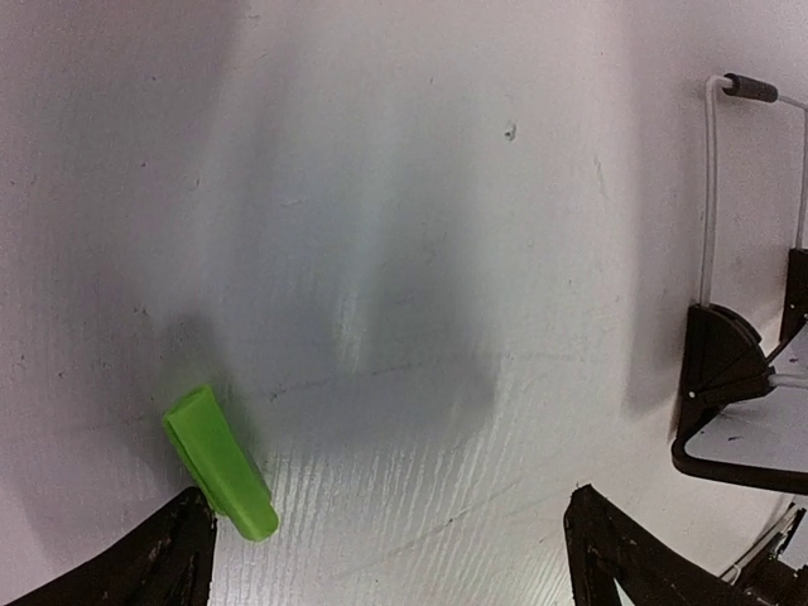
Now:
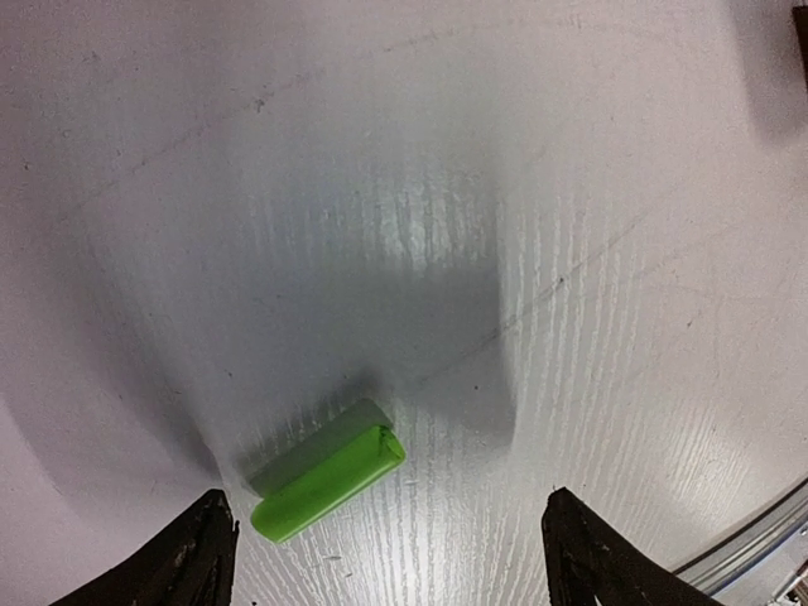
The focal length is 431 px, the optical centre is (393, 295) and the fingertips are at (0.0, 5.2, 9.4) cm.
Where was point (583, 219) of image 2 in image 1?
[476, 483]
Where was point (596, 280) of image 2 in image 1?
[475, 520]
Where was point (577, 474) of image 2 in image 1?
out of view
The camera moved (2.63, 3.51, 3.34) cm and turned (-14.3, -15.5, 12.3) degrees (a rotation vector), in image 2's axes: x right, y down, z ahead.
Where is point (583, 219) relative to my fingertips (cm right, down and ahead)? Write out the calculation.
Same point in image 1: (476, 483)
Lens distortion: too large to triangulate
Depth ≈ 9.0 cm
Right of the camera ≈ 4.3 cm
Down from the camera ≈ -1.7 cm
From the fingertips = (right, down, depth) - fingertips = (4.3, -1.7, 9.0) - (0.0, 5.2, 9.4) = (4.3, -6.9, -0.4) cm
Between the fingers? no
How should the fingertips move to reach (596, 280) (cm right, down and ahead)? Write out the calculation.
Same point in image 1: (475, 520)
Lens distortion: too large to triangulate
Depth ≈ 9.7 cm
Right of the camera ≈ 4.9 cm
Down from the camera ≈ -0.3 cm
From the fingertips = (right, down, depth) - fingertips = (4.9, -0.3, 9.7) - (0.0, 5.2, 9.4) = (4.9, -5.5, 0.3) cm
Between the fingers? no
